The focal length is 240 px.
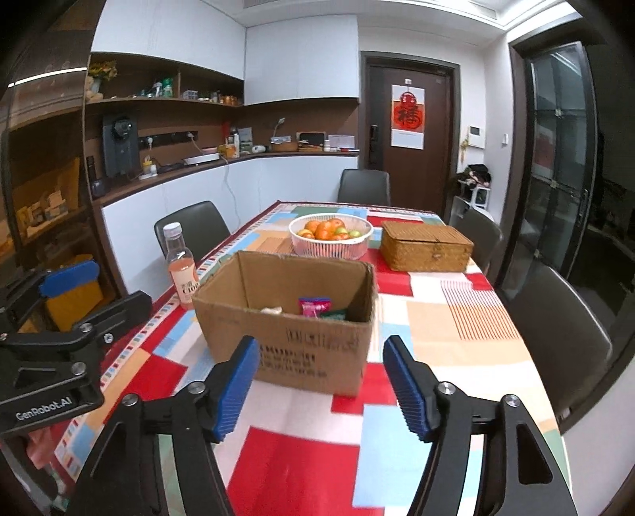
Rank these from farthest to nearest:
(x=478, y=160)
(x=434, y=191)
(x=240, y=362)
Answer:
(x=434, y=191), (x=478, y=160), (x=240, y=362)

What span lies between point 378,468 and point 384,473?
0.037ft

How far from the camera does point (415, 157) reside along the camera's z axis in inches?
85.79

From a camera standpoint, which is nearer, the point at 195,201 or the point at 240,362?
the point at 240,362

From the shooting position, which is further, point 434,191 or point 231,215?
point 434,191

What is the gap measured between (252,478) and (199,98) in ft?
7.69

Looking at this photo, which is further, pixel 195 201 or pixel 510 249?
pixel 510 249

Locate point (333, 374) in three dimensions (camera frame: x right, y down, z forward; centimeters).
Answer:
(1.6, 13.1, 30.2)

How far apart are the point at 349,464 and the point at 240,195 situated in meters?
1.92

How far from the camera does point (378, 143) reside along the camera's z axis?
2175 millimetres

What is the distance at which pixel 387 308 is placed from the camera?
515 millimetres

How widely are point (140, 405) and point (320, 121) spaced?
244.4 cm

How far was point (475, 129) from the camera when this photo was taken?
171.3 cm

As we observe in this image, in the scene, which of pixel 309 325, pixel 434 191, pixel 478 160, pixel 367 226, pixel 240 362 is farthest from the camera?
pixel 434 191

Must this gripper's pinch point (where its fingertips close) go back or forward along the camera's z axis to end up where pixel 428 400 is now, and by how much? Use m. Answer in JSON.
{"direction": "back", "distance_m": 0.055}

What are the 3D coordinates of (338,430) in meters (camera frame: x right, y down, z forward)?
(0.024, 0.212, 0.284)

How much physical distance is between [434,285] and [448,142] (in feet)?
7.20

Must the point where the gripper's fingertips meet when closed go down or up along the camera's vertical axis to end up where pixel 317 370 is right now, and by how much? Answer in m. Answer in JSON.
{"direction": "down", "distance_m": 0.089}

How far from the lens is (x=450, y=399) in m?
0.07

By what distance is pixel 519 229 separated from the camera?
1465 mm

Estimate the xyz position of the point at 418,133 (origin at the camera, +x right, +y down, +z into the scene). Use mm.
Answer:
(989, -1412, 2044)

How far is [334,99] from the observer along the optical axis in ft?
5.74

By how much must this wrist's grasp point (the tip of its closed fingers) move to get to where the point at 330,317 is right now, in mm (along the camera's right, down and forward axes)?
(15, 37, 275)

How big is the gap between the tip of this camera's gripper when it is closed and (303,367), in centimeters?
19.9

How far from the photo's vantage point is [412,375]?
0.09 m

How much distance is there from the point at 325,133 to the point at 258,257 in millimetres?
2079

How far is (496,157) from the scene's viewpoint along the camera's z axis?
5.137 feet
